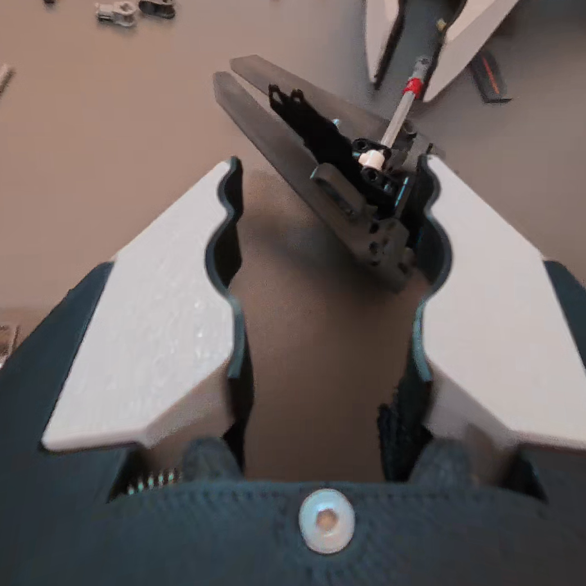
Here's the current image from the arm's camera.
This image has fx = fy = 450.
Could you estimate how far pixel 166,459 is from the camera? The camera is 0.073 m from pixel 166,459.
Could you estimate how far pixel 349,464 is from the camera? The camera is 0.165 m from pixel 349,464.
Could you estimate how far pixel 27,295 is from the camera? The camera is 0.157 m from pixel 27,295.
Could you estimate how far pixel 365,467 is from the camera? The camera is 0.165 m from pixel 365,467.
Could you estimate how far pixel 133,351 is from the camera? The camera is 0.078 m from pixel 133,351.
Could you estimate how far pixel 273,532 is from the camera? The camera is 0.055 m from pixel 273,532.
